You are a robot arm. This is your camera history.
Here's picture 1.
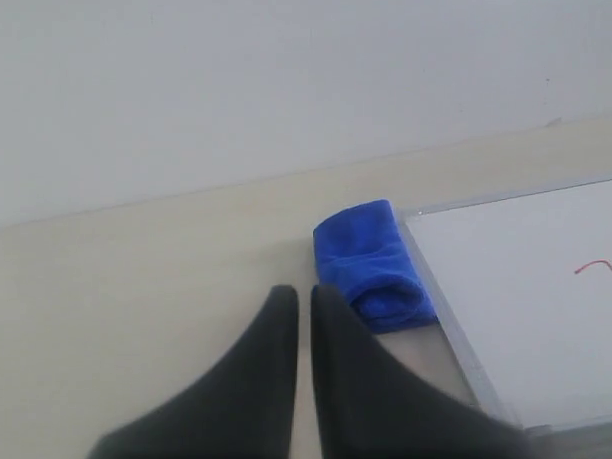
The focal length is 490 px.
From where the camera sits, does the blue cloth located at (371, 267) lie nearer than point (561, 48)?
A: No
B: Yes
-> B
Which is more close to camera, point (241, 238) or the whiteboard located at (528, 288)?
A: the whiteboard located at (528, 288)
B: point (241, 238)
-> A
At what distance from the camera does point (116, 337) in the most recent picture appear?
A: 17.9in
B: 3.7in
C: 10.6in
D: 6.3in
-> A
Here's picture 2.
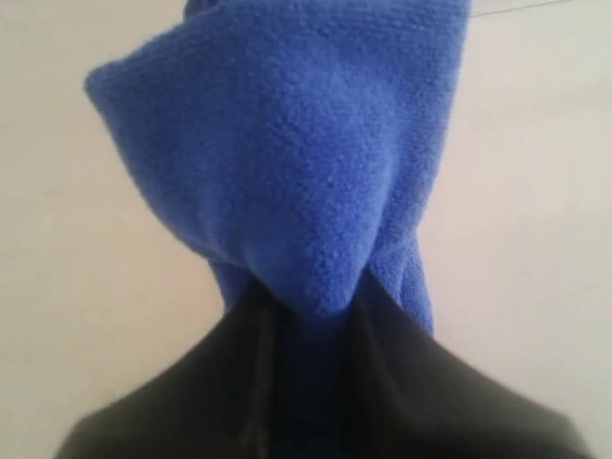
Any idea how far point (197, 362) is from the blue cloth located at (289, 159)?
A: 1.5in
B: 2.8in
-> A
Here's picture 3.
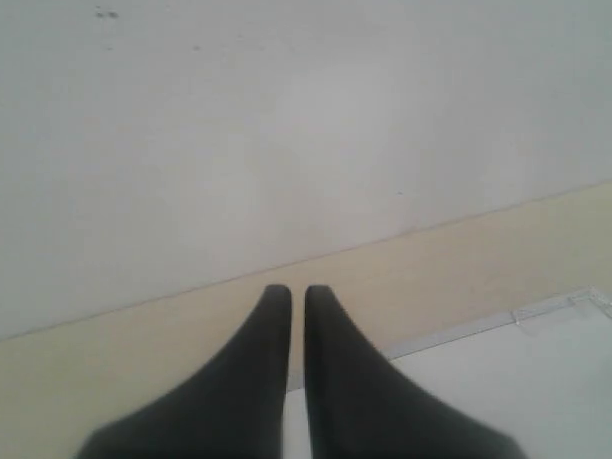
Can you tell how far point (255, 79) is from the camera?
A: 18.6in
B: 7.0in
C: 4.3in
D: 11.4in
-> A
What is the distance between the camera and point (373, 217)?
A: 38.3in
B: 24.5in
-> B
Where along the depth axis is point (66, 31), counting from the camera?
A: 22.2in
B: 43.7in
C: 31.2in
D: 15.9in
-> D
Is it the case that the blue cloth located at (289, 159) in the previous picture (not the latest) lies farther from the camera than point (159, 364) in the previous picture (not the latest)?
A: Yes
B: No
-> B
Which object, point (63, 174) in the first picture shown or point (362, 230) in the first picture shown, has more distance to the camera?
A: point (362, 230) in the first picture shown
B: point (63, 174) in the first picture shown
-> B
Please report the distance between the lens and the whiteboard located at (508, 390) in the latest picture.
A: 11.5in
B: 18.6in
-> B
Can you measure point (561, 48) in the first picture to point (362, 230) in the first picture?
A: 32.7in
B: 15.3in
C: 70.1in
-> B
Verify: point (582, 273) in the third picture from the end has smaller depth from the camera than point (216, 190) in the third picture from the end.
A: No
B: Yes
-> B
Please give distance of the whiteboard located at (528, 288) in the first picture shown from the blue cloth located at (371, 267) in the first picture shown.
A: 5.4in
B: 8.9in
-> A
